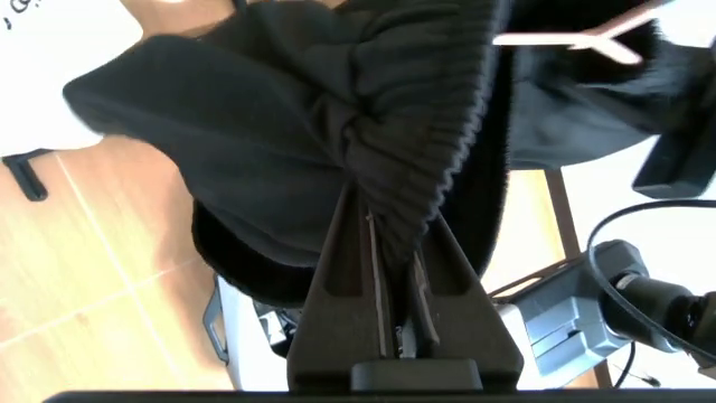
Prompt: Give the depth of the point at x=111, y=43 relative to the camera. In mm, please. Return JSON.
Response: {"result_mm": 715}

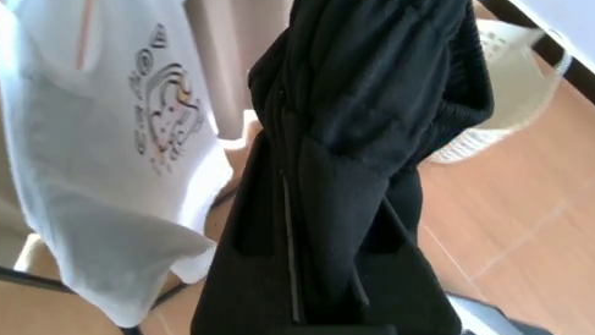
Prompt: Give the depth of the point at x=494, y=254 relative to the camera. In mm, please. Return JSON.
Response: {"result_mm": 1279}

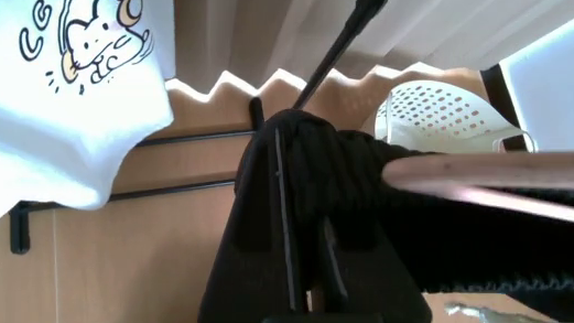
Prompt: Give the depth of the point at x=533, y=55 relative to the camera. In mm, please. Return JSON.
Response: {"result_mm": 1408}

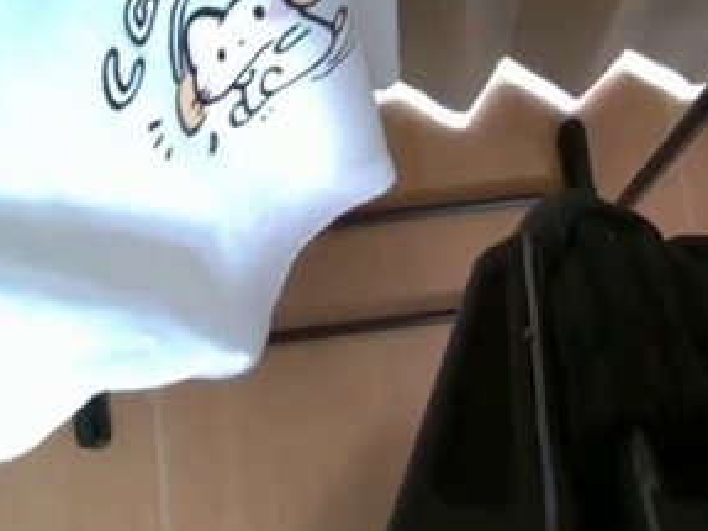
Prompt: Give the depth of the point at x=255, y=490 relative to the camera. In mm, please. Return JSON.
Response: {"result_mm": 1182}

